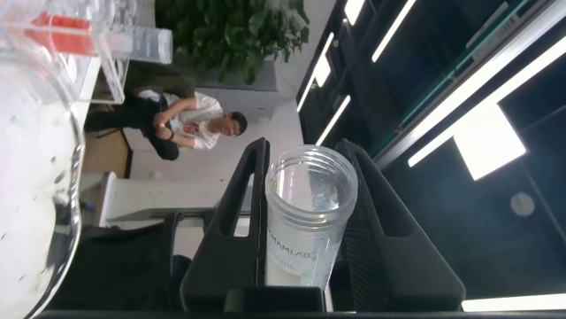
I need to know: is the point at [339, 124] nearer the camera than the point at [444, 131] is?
no
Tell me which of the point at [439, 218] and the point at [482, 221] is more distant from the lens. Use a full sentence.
Comparing the point at [482, 221] and the point at [439, 218], the more distant object is the point at [439, 218].
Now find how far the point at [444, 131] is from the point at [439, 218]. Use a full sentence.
The point at [439, 218] and the point at [444, 131] are 1.17 meters apart.
